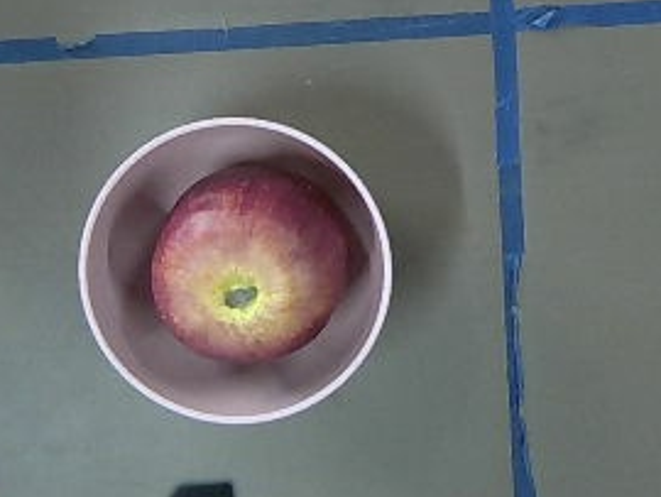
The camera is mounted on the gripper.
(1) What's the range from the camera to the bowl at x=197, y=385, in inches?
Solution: 17.9 inches from the camera.
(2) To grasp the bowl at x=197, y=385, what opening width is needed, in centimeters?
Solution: Just about 12.0 centimeters.
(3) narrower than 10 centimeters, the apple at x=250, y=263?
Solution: Yes
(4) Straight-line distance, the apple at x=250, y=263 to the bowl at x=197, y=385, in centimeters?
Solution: Roughly 6.8 centimeters in a straight line.
